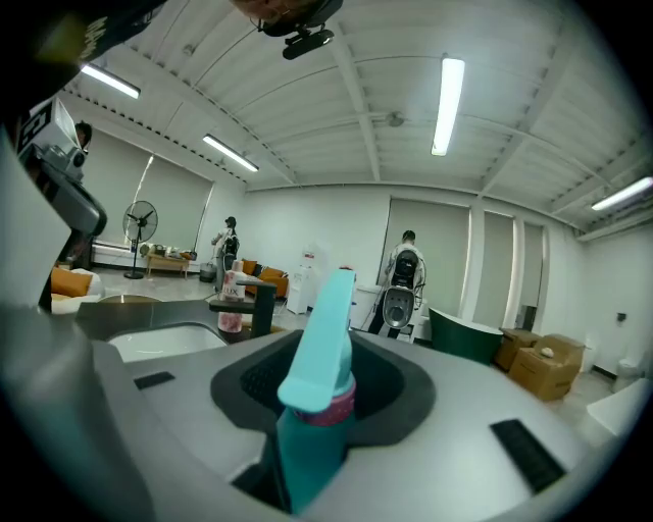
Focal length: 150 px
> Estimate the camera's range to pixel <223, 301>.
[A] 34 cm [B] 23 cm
[A] 34 cm
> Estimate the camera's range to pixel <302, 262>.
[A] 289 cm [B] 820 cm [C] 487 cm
[A] 289 cm
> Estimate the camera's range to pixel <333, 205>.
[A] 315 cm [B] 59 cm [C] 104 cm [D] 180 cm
[A] 315 cm
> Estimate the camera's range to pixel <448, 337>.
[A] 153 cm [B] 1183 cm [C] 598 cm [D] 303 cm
[A] 153 cm
